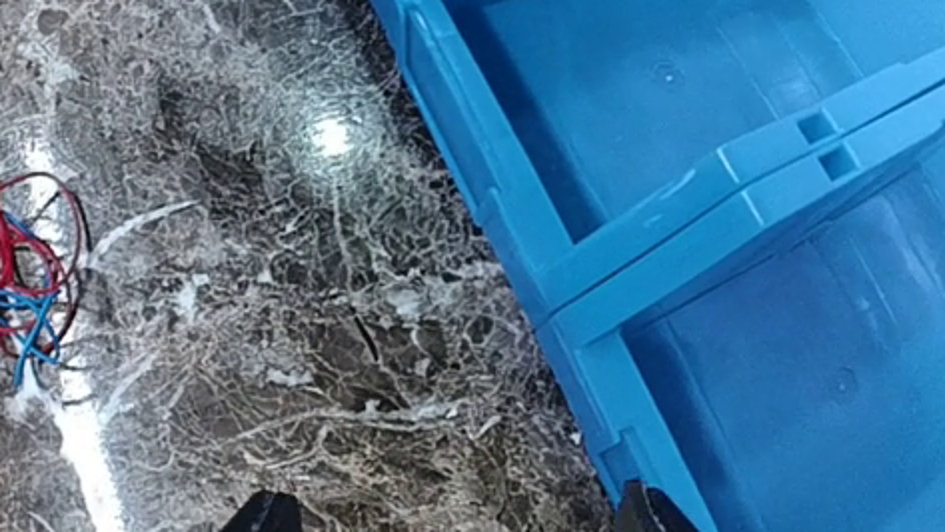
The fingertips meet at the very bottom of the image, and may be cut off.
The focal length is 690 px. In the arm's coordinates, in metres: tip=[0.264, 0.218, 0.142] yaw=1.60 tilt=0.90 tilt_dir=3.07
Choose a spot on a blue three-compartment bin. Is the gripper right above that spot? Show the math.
Blue three-compartment bin: pixel (774, 127)
Going straight down, the gripper lands at: (409, 501)
Error right in the image ≈ 0.079 m
Error up in the image ≈ 0.084 m
Image right, in the arm's axes = (cos(yaw), sin(yaw)) = (cos(1.60), sin(1.60)) = (-0.029, 1.000)
Image up, in the arm's axes = (-sin(yaw), cos(yaw)) = (-1.000, -0.029)
Move = error right · image right + error up · image up = 0.079 · (-0.029, 1.000) + 0.084 · (-1.000, -0.029) = (-0.086, 0.077) m
Target = tip + move = (0.264, 0.218) + (-0.086, 0.077) = (0.178, 0.295) m
Length of the move = √((-0.086)² + 0.077²) = 0.115 m
Lined up (within 0.02 m)? 0.115 ≥ 0.02, so no
